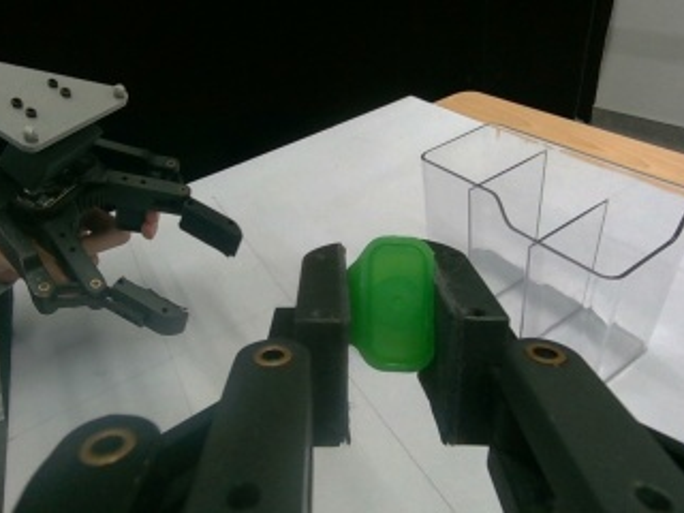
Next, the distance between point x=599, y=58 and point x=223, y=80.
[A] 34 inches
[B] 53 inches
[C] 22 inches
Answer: [B] 53 inches
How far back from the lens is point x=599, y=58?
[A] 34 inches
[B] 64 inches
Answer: [B] 64 inches
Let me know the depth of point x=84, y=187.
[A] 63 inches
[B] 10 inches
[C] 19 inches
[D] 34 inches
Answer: [B] 10 inches
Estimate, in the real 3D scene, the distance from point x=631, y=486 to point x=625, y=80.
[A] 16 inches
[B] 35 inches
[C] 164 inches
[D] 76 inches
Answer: [D] 76 inches
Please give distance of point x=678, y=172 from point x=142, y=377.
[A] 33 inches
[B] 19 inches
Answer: [B] 19 inches
